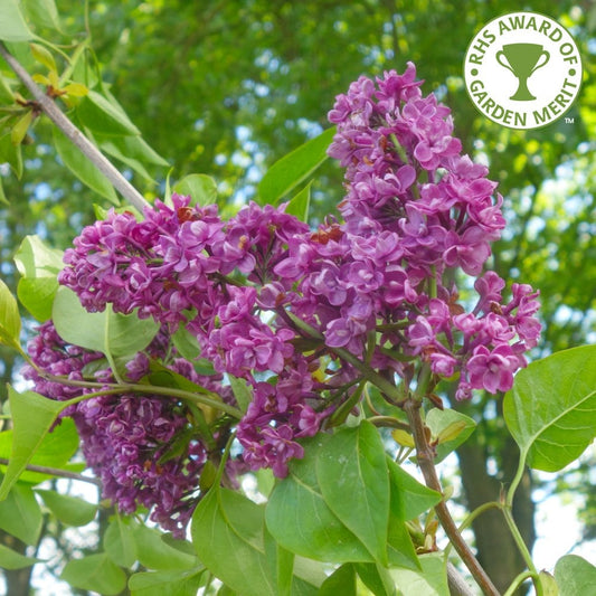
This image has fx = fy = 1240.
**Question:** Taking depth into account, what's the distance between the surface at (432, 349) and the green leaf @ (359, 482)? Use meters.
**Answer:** about 0.069 m

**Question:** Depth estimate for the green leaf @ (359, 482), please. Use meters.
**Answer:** about 0.556 m

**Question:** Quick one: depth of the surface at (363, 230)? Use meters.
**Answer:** about 0.565 m

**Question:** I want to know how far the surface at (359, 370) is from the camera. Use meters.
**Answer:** about 0.569 m

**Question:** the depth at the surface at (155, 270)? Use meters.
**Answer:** about 0.579 m

